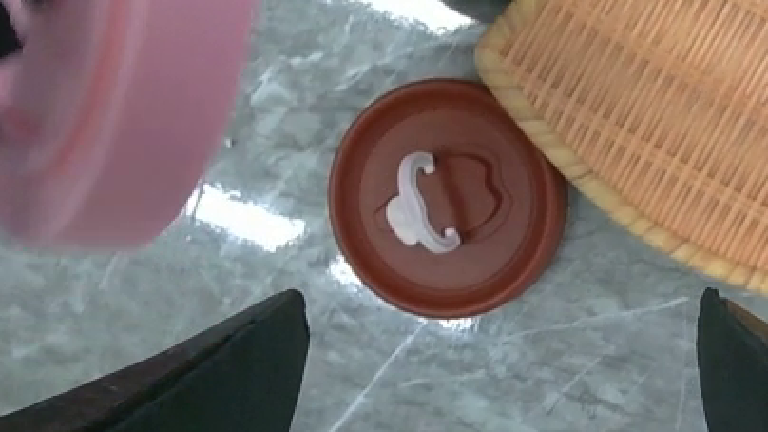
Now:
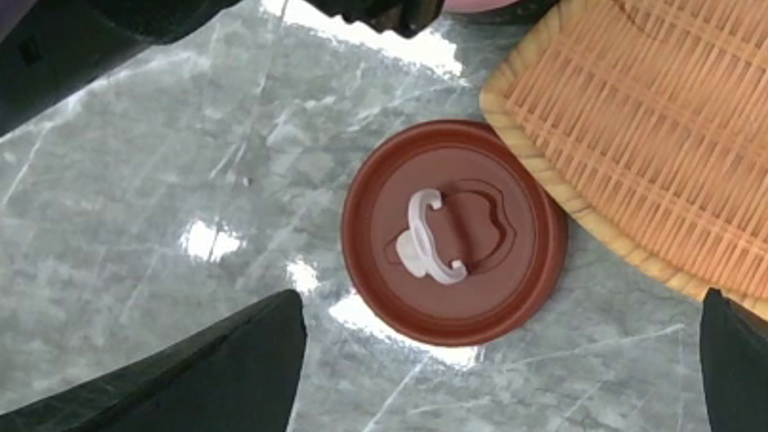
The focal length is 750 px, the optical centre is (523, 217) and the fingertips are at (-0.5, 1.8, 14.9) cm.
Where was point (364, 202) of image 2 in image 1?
[352, 165]
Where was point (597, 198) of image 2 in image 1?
[599, 164]
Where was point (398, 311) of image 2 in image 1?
[388, 280]
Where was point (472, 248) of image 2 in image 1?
[466, 215]
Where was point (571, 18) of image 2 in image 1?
out of view
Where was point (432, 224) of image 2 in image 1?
[424, 190]
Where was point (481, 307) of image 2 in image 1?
[476, 277]
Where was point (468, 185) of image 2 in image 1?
[462, 149]
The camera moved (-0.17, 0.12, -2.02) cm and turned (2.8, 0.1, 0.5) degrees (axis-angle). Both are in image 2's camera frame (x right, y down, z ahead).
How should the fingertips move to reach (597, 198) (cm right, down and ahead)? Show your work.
Match in image 1: (599, 164)
Lens distortion: small
Corrected for the turn = (599, 164) rotated by (-2.8, -0.1, -0.5) degrees = (597, 200)
Disparity in y = 200 - 198 = 2 px, too small to triangulate
Estimated depth: about 35.3 cm
Right of the camera = (x - centre x) * depth / focal length = (597 - 523) * 35.3 / 750 = 3.5 cm
Down from the camera = (y - centre y) * depth / focal length = (198 - 217) * 35.3 / 750 = -0.9 cm
Offset = (right, down, depth) - fingertips = (3.5, -0.9, 35.3) - (-0.5, 1.8, 14.9) = (4.0, -2.7, 20.4) cm
Between the fingers? no
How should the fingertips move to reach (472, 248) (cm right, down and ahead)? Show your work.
Match in image 1: (466, 215)
Lens distortion: small
Corrected for the turn = (466, 215) rotated by (-2.8, -0.1, -0.5) degrees = (465, 252)
Disparity in x = 465 - 472 = -7 px, too small to triangulate
Estimated depth: about 37.0 cm
Right of the camera = (x - centre x) * depth / focal length = (472 - 523) * 37.0 / 750 = -2.5 cm
Down from the camera = (y - centre y) * depth / focal length = (248 - 217) * 37.0 / 750 = 1.5 cm
Offset = (right, down, depth) - fingertips = (-2.5, 1.5, 37.0) - (-0.5, 1.8, 14.9) = (-2.0, -0.3, 22.1) cm
Between the fingers? no
